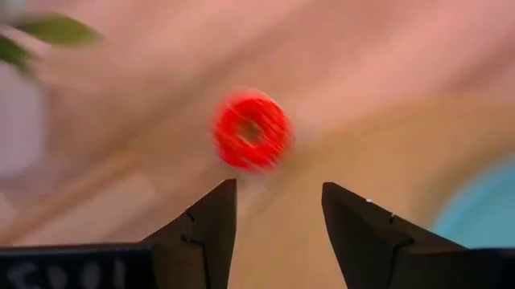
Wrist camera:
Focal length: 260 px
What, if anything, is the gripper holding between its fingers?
The gripper is not holding anything.
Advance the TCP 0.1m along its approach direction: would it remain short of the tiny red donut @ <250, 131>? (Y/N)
N.
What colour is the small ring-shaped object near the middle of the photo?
The small ring-shaped object is red.
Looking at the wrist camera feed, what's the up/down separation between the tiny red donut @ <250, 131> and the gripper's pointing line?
Viewed through the wrist-mounted camera, the tiny red donut @ <250, 131> is displaced vertically from the gripper's boresight by 0.004m up.
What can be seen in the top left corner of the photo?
Blurry leaves, apparently part of a plant, are in the top left corner.
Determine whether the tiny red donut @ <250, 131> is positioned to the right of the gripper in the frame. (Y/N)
N.
